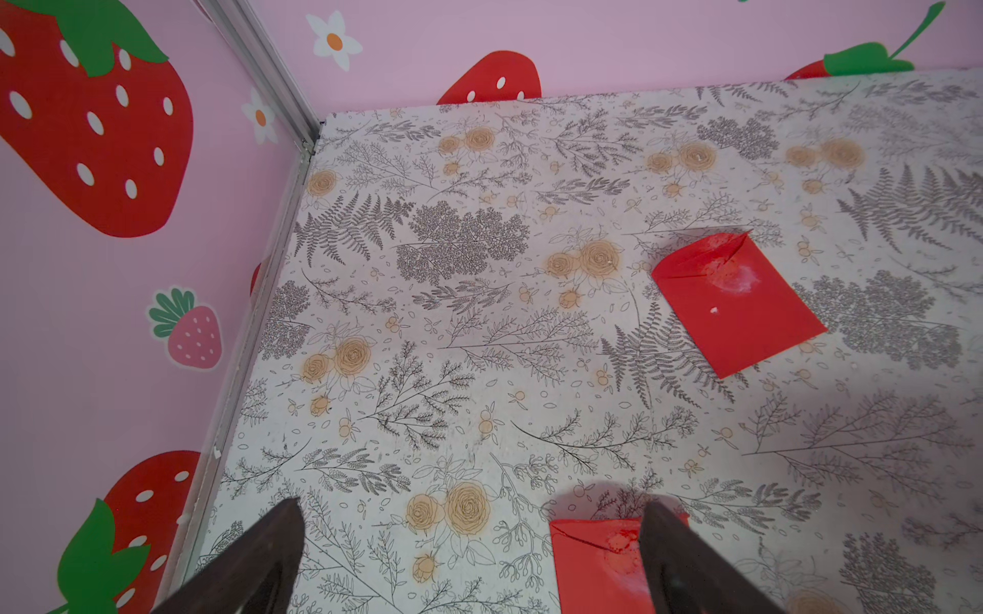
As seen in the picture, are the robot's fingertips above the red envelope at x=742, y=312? No.
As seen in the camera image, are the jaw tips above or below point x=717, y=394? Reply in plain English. In the camera image, the jaw tips are below point x=717, y=394.
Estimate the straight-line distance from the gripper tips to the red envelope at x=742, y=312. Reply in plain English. Approximately 32.7 cm.
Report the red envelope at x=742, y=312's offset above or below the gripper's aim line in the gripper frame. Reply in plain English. Go 4.8 cm down.
